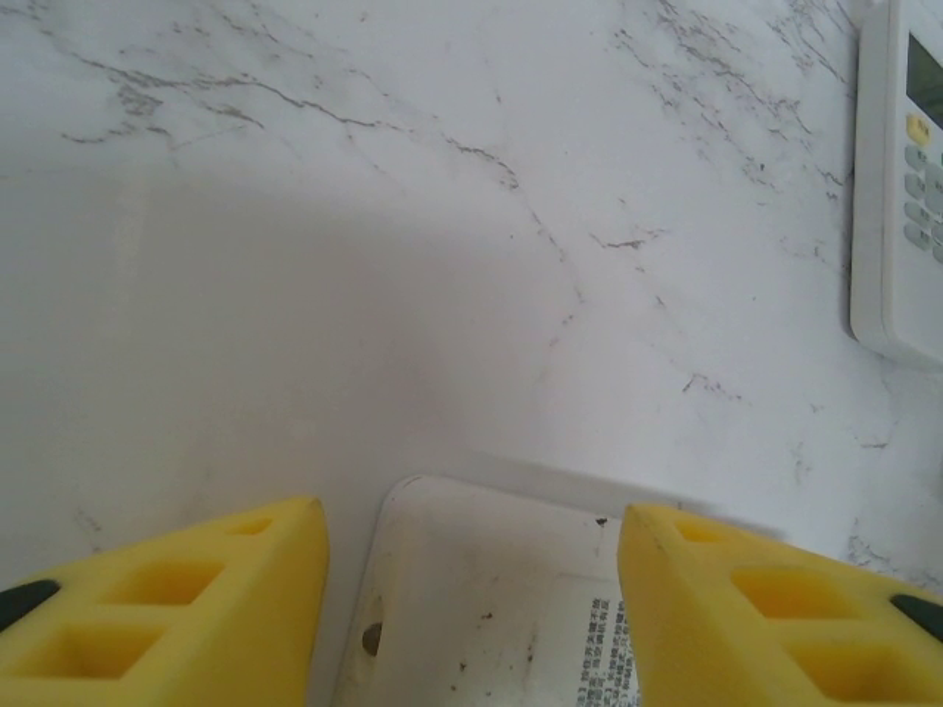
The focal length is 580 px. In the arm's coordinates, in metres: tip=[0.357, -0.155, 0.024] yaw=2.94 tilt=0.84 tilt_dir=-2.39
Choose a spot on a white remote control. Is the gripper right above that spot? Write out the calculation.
White remote control: at (486, 619)
Going straight down, the gripper lands at: (433, 519)
Offset right in the image ≈ 0.011 m
Offset up in the image ≈ -0.020 m
Image right, in the arm's axes = (cos(yaw), sin(yaw)) = (cos(2.94), sin(2.94)) = (-0.980, 0.200)
Image up, in the arm's axes = (-sin(yaw), cos(yaw)) = (-0.200, -0.980)
Move = offset right × image right + offset up × image up = 0.011 × (-0.980, 0.200) + (-0.020) × (-0.200, -0.980) = (-0.007, 0.022) m
Target = tip + move = (0.357, -0.155) + (-0.007, 0.022) = (0.350, -0.133) m
Distance to move = √((-0.007)² + 0.022²) = 0.023 m
Lined up (within 0.02 m)? 0.023 ≥ 0.02, so no
